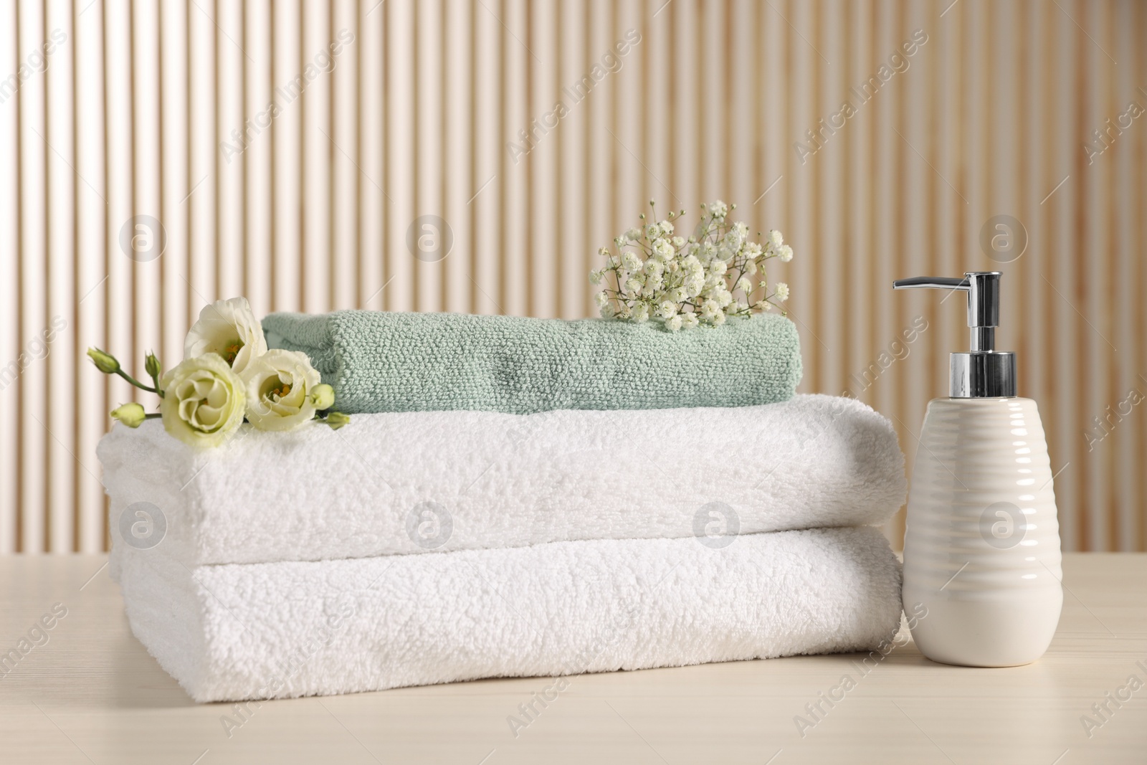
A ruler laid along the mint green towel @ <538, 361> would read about 0.241 m.
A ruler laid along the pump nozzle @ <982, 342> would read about 0.054 m.
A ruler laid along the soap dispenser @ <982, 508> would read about 0.169 m.
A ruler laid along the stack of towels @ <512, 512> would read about 0.343 m.
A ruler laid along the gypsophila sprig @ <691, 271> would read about 0.101 m.
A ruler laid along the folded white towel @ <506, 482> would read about 0.342 m.
